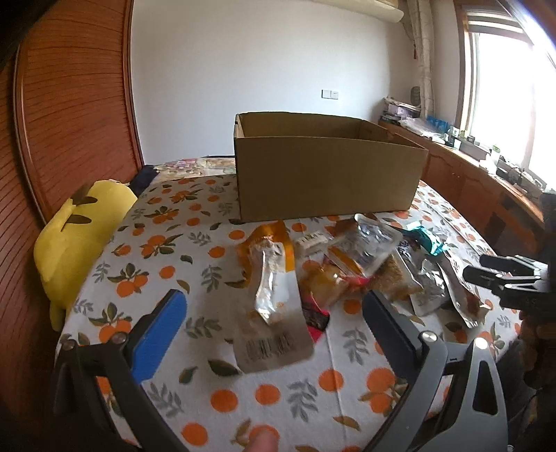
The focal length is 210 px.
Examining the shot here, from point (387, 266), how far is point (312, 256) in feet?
0.30

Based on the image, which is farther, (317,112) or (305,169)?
(317,112)

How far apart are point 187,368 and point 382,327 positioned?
15.3 centimetres

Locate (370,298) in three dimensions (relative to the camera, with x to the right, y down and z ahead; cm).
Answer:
(4.9, 3.5, 9.9)

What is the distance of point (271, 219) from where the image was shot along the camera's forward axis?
1.001ft

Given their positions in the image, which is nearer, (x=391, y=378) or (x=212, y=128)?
(x=391, y=378)

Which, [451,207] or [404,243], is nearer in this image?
[404,243]

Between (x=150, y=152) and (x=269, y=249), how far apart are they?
2.18 m

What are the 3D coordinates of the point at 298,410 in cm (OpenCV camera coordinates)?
(1.6, 13.4, 11.7)

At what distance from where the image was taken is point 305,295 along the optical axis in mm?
174

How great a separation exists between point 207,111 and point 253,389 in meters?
2.05

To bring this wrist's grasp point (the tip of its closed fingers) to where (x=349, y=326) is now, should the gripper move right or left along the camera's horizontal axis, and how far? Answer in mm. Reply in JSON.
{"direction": "right", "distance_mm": 68}

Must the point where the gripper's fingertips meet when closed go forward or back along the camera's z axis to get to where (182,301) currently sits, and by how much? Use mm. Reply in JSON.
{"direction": "back", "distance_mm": 28}

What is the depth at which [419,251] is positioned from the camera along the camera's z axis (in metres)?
0.24

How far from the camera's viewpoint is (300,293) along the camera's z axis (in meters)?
0.18

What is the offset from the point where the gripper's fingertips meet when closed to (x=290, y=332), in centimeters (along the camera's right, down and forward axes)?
(1.0, 3.7, 0.8)

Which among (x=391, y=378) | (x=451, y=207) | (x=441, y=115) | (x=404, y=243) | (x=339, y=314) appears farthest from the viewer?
(x=441, y=115)

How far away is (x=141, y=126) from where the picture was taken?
1.60 meters

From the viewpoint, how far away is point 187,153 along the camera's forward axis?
1.89 metres

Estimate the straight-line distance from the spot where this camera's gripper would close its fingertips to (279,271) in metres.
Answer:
0.06

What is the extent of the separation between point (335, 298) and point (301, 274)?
0.06 meters

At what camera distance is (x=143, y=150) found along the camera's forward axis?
1747mm

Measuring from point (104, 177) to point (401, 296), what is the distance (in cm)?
100.0

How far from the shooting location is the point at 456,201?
110.1 centimetres

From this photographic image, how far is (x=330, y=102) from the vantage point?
1.75m

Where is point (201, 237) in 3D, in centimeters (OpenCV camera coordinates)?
(-10.2, 0.9, 27.6)

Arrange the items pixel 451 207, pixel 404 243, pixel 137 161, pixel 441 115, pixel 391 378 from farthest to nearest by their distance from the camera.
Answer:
pixel 441 115
pixel 137 161
pixel 451 207
pixel 404 243
pixel 391 378
